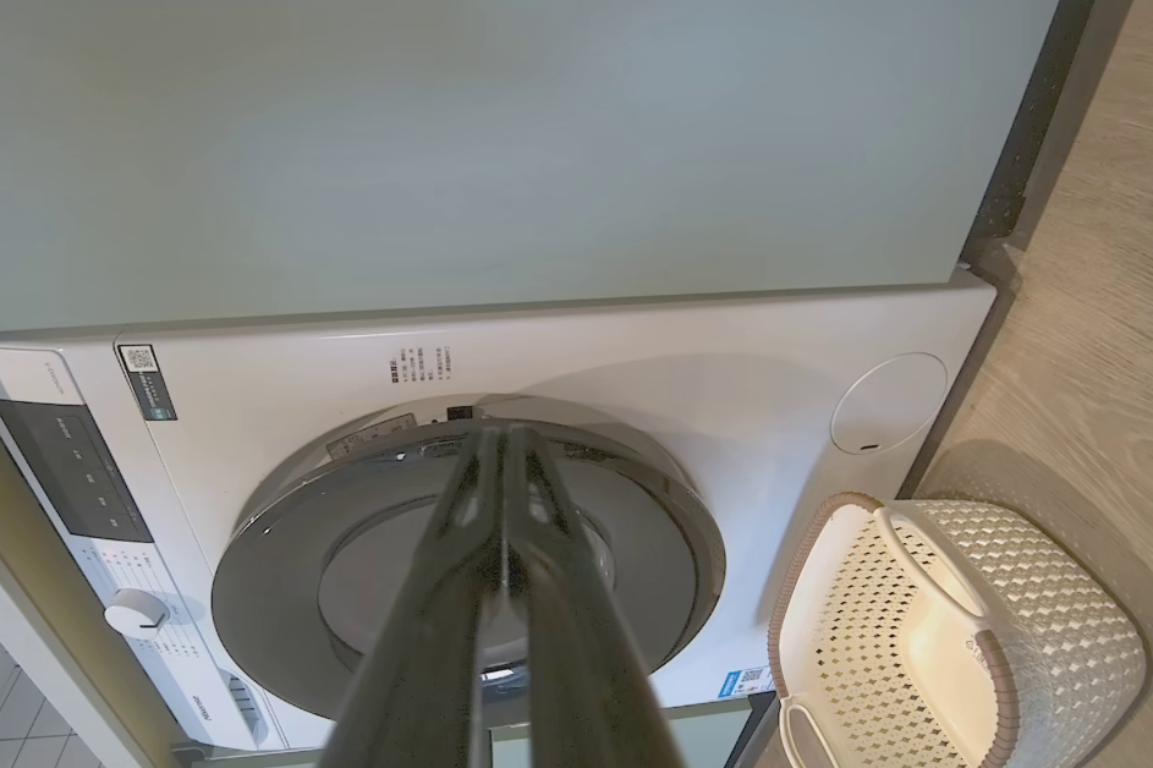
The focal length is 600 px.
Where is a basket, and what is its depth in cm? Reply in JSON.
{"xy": [1064, 640], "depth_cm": 36.8}
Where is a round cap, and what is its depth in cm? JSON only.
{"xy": [889, 404], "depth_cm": 51.4}
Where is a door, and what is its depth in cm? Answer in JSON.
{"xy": [281, 565], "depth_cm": 50.6}
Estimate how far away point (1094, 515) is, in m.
0.420
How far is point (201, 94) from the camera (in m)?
0.323
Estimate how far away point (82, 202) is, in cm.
34.3
